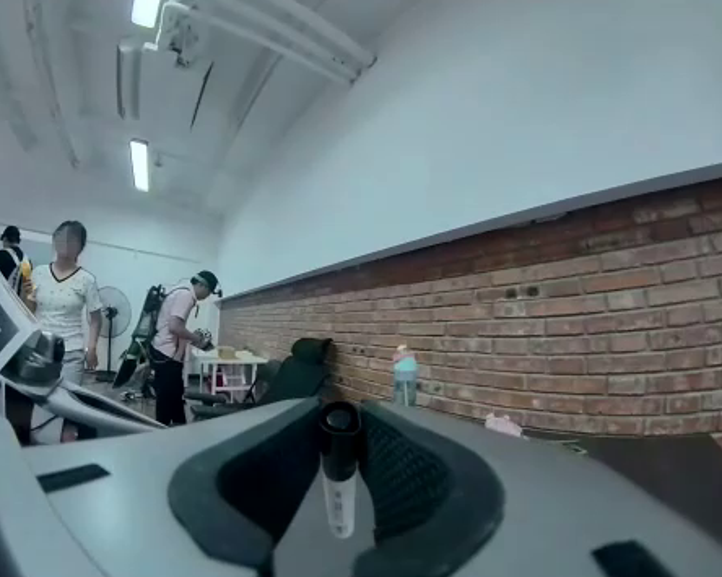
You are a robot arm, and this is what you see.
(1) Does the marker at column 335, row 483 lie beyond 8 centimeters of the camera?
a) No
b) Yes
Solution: b) Yes
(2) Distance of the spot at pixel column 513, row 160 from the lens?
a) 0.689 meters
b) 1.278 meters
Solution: a) 0.689 meters
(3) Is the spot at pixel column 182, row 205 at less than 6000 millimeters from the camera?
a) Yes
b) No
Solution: a) Yes
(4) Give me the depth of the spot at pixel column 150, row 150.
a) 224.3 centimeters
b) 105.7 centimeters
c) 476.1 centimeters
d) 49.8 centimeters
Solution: a) 224.3 centimeters
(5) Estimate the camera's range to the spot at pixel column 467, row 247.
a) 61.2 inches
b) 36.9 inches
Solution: b) 36.9 inches
